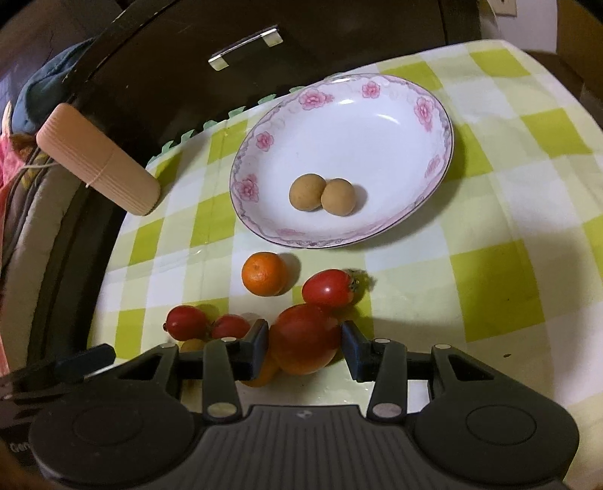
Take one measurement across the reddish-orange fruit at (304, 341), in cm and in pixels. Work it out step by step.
True size ~ 3.6 cm
Edges: (304, 375), (306, 304)
Apparent size = sqrt((306 - 304)**2 + (375 - 304)**2) = 71 px
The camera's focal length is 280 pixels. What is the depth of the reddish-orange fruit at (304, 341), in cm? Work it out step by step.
Depth = focal length * true size / apparent size = 280 * 3.6 / 71 = 14.2 cm
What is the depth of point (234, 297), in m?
0.220
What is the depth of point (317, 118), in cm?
24.7
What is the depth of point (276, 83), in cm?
30.1
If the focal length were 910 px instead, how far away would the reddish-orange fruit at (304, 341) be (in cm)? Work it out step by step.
Depth = focal length * true size / apparent size = 910 * 3.6 / 71 = 46.1 cm
